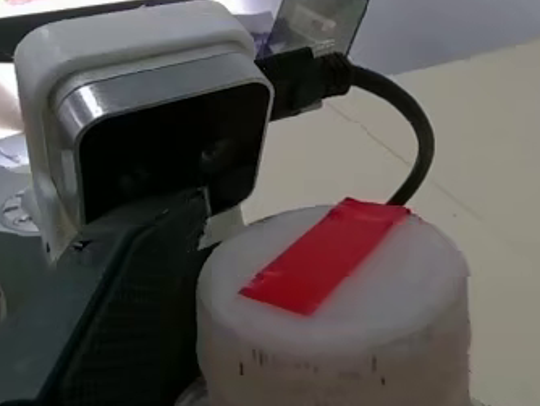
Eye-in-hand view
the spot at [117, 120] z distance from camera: 0.122m.
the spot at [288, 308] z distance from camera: 0.087m.
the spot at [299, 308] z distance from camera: 0.087m.
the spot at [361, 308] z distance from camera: 0.084m.
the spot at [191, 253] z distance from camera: 0.089m.
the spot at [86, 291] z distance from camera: 0.071m.
